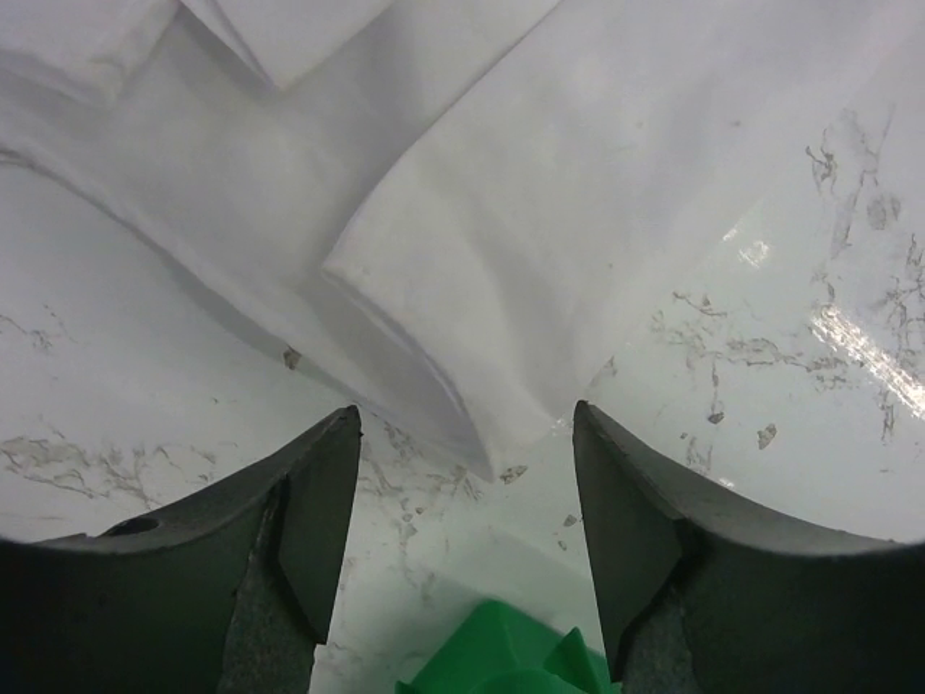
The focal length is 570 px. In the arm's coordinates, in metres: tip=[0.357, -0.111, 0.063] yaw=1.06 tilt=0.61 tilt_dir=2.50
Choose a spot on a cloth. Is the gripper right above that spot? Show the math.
Cloth: at (75, 46)
Going straight down, the gripper lands at: (456, 376)
Gap right in the image ≈ -0.105 m
Gap up in the image ≈ 0.098 m
Image right, in the arm's axes = (cos(yaw), sin(yaw)) = (cos(1.06), sin(1.06)) = (0.489, 0.872)
Image up, in the arm's axes = (-sin(yaw), cos(yaw)) = (-0.872, 0.489)
Move = gap right × image right + gap up × image up = -0.105 × (0.489, 0.872) + 0.098 × (-0.872, 0.489) = (-0.137, -0.044) m
New position = tip + move = (0.357, -0.111) + (-0.137, -0.044) = (0.220, -0.155) m
Length of the move = √((-0.137)² + (-0.044)²) = 0.144 m
Lined up (within 0.02 m)? 0.144 ≥ 0.02, so no
